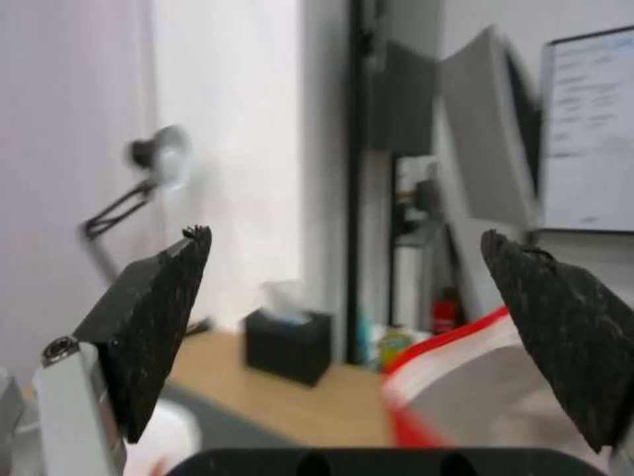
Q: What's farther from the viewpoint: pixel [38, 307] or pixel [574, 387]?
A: pixel [38, 307]
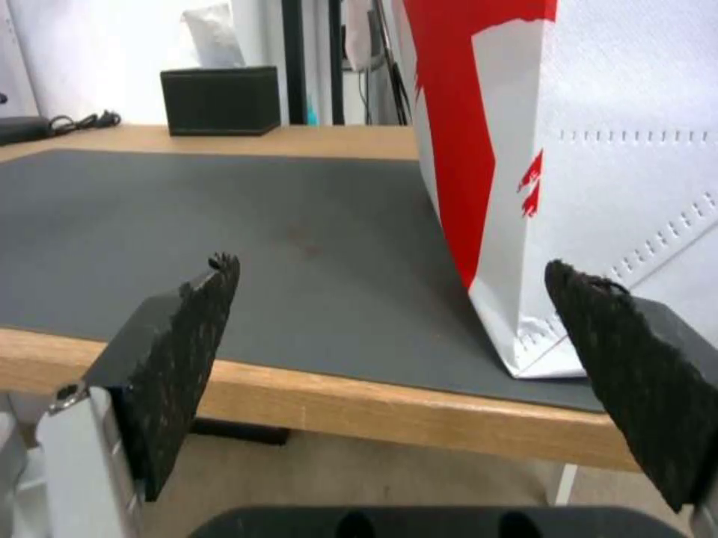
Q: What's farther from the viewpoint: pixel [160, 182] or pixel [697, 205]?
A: pixel [160, 182]
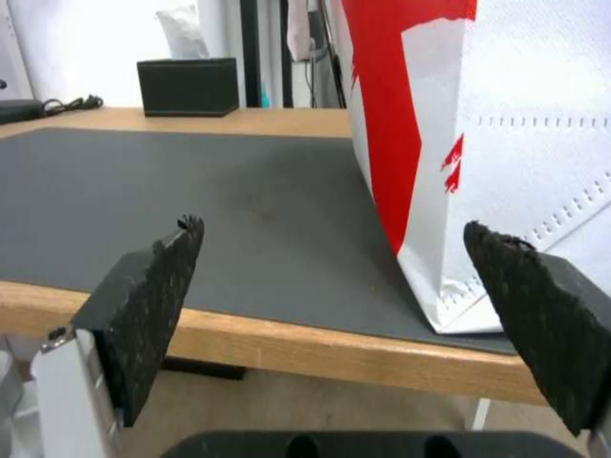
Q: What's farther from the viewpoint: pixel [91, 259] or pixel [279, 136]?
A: pixel [279, 136]
